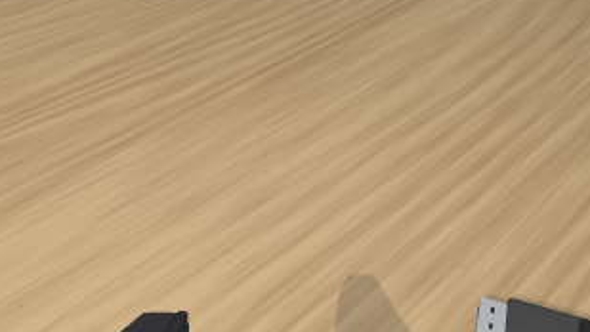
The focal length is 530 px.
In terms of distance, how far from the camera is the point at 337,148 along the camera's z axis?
0.811 ft

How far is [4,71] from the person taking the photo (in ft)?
0.986

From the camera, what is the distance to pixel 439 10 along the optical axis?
340mm

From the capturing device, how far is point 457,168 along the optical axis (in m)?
0.234

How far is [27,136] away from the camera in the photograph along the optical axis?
260mm

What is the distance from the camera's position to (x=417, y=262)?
200mm

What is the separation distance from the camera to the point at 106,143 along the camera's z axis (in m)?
0.254

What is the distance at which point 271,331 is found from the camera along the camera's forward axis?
18.3cm

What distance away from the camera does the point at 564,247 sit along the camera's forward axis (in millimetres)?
202
